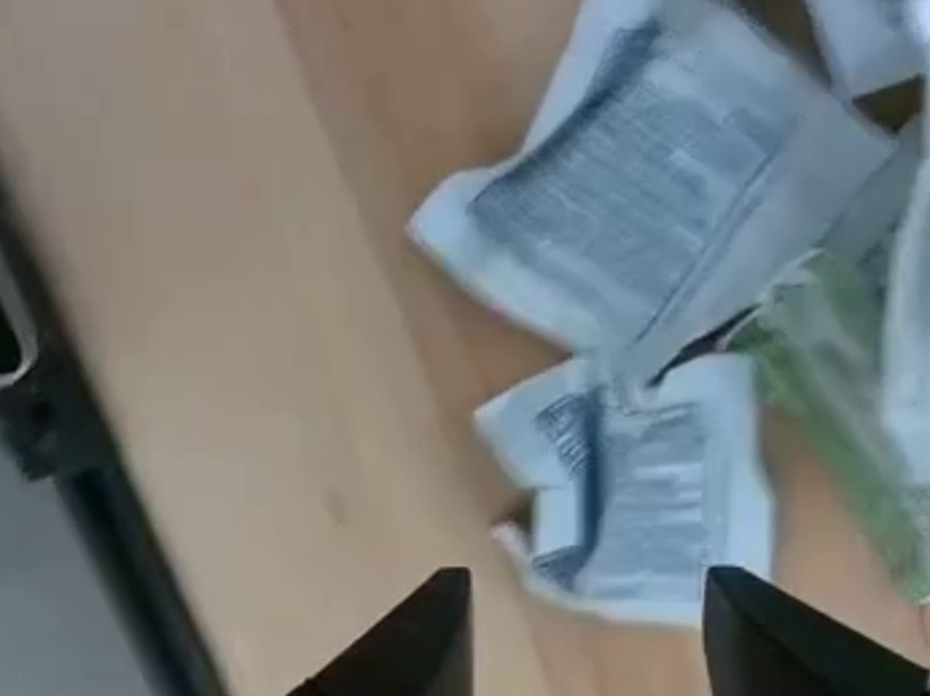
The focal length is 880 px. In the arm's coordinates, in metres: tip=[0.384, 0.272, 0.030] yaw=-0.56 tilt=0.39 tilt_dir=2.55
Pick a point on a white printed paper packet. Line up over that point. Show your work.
White printed paper packet: at (632, 458)
Where the gripper would land: (661, 527)
Error right in the image ≈ -0.004 m
Error up in the image ≈ 0.012 m
Image right, in the arm's axes = (cos(yaw), sin(yaw)) = (cos(-0.56), sin(-0.56)) = (0.847, -0.531)
Image up, in the arm's axes = (-sin(yaw), cos(yaw)) = (0.531, 0.847)
Move = error right × image right + error up × image up = -0.004 × (0.847, -0.531) + 0.012 × (0.531, 0.847) = (0.003, 0.012) m
New position = tip + move = (0.384, 0.272) + (0.003, 0.012) = (0.387, 0.284) m
Length of the move = √(0.003² + 0.012²) = 0.012 m
Lined up to begin with (within 0.02 m)? 0.012 < 0.02, so yes
